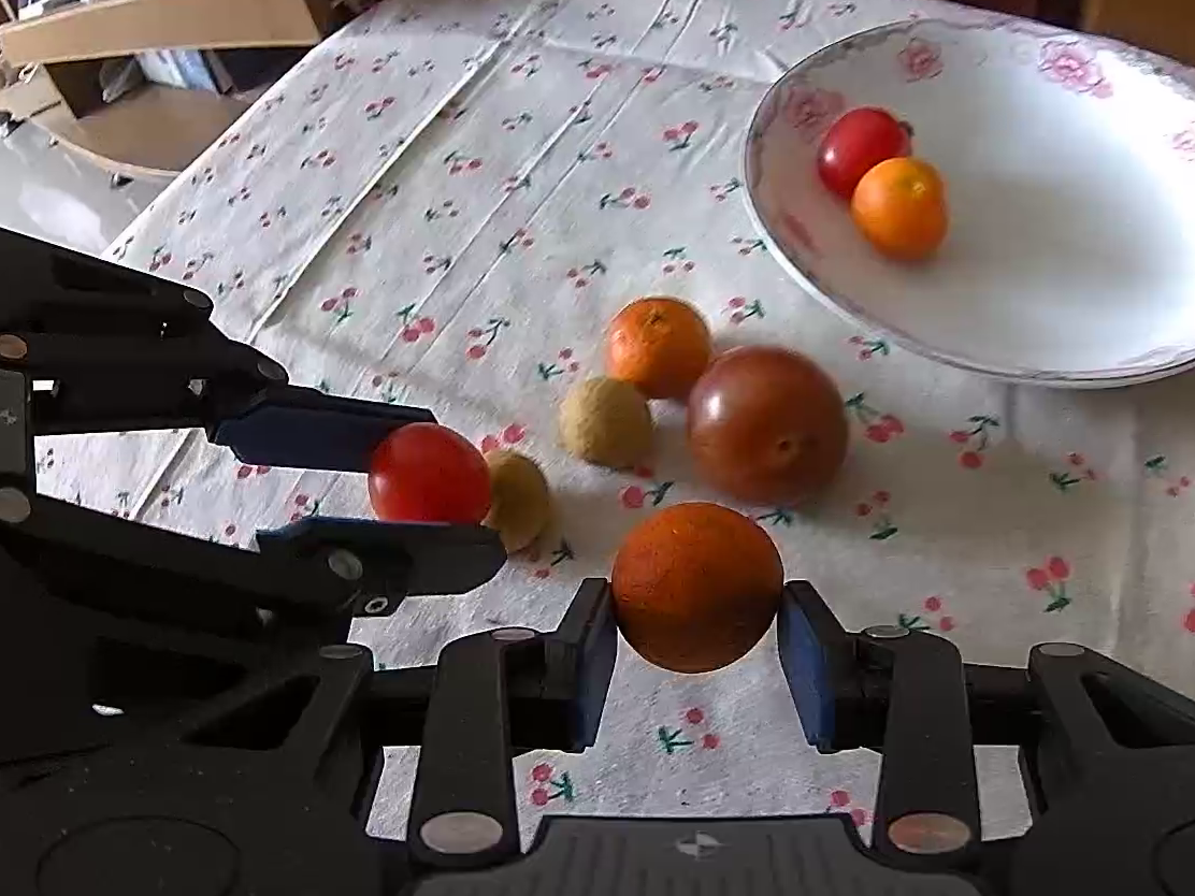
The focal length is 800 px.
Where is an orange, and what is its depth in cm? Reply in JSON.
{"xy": [699, 587], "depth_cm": 13.3}
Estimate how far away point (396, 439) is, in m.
0.17
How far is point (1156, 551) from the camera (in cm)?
18.8
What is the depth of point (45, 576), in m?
0.09
